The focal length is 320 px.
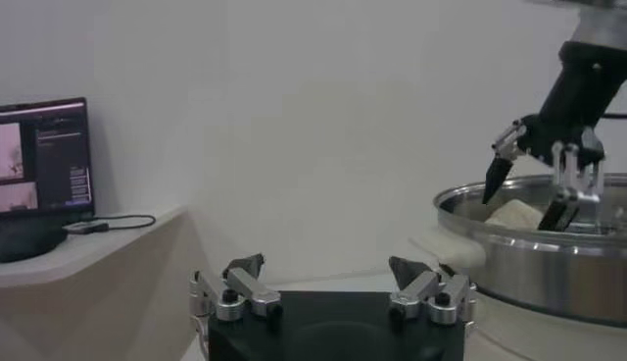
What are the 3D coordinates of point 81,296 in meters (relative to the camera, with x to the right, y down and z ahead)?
(-0.547, 0.268, 0.748)

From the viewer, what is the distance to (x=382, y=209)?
70.5 centimetres

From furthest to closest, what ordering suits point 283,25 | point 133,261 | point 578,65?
1. point 133,261
2. point 283,25
3. point 578,65

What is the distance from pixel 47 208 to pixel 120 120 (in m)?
0.236

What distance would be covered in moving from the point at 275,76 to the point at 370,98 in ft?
0.676

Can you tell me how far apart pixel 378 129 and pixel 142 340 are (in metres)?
0.736

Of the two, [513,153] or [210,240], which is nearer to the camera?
[513,153]

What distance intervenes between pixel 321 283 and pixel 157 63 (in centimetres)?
59.1

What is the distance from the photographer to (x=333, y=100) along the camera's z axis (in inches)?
26.86

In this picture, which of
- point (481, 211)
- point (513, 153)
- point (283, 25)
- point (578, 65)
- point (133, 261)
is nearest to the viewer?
point (578, 65)

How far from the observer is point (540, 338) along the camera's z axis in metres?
0.287

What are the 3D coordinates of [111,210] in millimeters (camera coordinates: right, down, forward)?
(-457, 64, 717)

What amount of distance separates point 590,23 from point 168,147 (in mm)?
707

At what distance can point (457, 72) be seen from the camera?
2.192 feet

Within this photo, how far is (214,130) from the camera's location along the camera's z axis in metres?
0.696

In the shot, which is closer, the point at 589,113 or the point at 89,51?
the point at 589,113

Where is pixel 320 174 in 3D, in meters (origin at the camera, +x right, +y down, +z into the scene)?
(0.012, -0.017, 0.700)

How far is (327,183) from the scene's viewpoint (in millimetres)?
702

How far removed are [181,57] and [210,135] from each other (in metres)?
0.175

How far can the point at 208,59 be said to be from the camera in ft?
2.230

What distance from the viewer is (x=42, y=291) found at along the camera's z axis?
74.8 centimetres

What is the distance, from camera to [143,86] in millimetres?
690
